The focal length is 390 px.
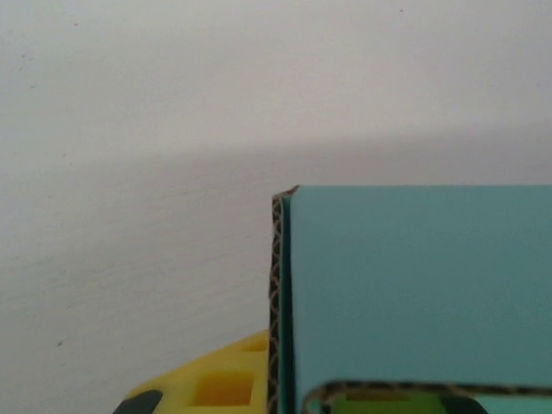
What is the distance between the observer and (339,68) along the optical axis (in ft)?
0.673

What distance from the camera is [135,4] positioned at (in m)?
0.188

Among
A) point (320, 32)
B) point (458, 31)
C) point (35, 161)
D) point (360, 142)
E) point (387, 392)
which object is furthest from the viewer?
point (458, 31)

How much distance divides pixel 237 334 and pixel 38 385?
6.2 centimetres

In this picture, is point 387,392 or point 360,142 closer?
point 387,392

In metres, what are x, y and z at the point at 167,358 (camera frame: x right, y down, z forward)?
(-0.036, 0.050, 0.128)

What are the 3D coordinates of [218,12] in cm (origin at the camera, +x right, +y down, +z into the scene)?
(-3.0, -10.1, 20.0)

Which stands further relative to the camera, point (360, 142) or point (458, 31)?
point (458, 31)

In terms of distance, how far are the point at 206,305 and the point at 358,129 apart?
112 millimetres

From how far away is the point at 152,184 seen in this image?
15.2cm

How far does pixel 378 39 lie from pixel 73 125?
170mm

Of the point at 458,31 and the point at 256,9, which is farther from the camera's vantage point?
the point at 458,31

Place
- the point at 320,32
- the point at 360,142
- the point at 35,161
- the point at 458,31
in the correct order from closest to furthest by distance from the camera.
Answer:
the point at 35,161
the point at 360,142
the point at 320,32
the point at 458,31

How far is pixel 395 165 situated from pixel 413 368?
13.6cm

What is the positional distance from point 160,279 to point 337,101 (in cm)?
12.1

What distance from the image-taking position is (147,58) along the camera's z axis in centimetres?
17.6

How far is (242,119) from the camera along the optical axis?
0.576 feet

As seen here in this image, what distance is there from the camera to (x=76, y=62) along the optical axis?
16.7cm

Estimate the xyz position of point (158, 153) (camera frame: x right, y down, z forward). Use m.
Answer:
(-0.048, -0.022, 0.158)

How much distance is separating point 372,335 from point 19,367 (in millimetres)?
110

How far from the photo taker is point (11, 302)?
0.406 feet

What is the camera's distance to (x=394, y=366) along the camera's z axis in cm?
6.5

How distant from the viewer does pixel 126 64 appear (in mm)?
172
